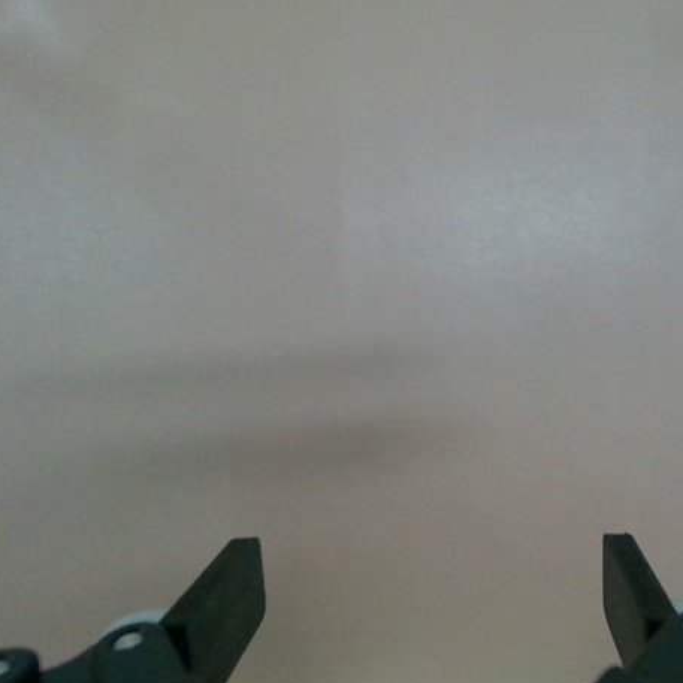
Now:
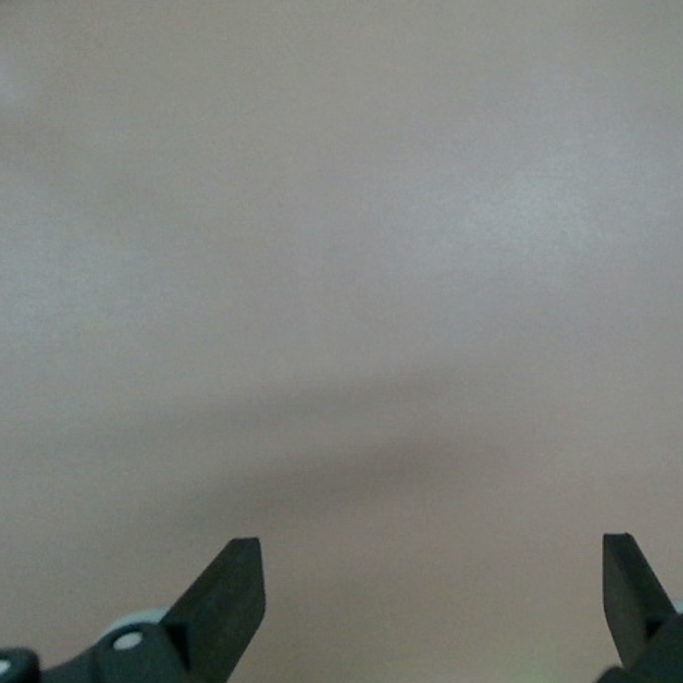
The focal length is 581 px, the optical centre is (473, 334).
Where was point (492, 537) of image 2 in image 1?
[510, 554]
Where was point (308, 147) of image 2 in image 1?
[367, 136]
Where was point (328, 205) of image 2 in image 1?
[380, 198]
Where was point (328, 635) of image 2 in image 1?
[331, 639]
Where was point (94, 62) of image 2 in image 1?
[152, 21]
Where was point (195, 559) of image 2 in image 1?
[201, 549]
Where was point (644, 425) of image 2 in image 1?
[676, 456]
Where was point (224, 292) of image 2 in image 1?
[263, 276]
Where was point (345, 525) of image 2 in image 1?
[362, 528]
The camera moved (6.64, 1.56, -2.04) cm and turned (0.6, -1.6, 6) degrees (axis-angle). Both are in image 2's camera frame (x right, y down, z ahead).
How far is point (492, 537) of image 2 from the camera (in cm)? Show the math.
Same point in image 1: (510, 554)
Lens distortion: small
Corrected for the turn = (510, 554) rotated by (-0.6, 1.6, -6) degrees = (550, 556)
Shift in x = 550 - 492 = 58 px
Pixels from centre = 550 - 473 = 77 px
Depth = (focal length * move right - pixels from centre * move ahead) / shift = (581 * 6.64 - 77 * (-2.04)) / 58 = (3857.84 - (-157.08)) / 58 = 4014.92 / 58 = 69.2 cm
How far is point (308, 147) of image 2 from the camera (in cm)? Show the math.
Same point in image 1: (367, 136)
Lens distortion: small
Corrected for the turn = (367, 136) rotated by (-0.6, 1.6, -6) degrees = (364, 155)
Shift in x = 364 - 308 = 56 px
Pixels from centre = 364 - 473 = -109 px
Depth = (focal length * move right - pixels from centre * move ahead) / shift = (581 * 6.64 - (-109) * (-2.04)) / 56 = (3857.84 - 222.36) / 56 = 3635.48 / 56 = 64.9 cm
